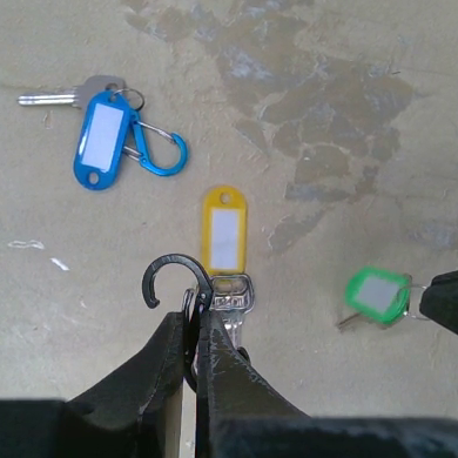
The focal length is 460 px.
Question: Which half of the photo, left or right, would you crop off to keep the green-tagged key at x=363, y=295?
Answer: left

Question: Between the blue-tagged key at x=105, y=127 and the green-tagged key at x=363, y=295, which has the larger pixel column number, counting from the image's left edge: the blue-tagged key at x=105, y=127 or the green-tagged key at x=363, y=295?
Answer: the green-tagged key

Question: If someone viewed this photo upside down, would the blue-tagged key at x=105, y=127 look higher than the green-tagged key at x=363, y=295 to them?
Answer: no

